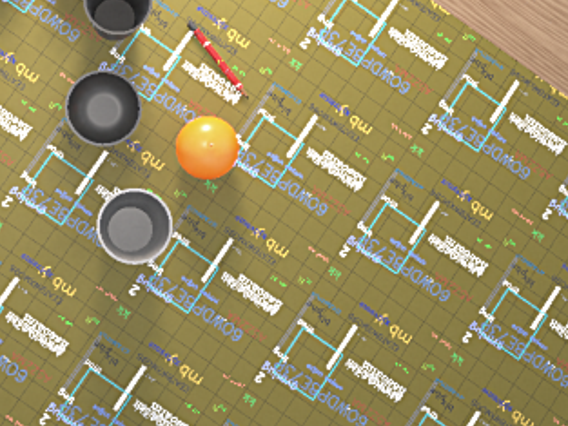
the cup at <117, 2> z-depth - 1.45 m
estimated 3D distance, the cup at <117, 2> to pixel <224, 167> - 0.23 m
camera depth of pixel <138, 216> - 1.45 m
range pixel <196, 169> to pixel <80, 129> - 0.14 m
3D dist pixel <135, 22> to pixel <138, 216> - 0.22 m
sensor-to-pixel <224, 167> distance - 1.42 m
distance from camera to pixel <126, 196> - 1.38 m
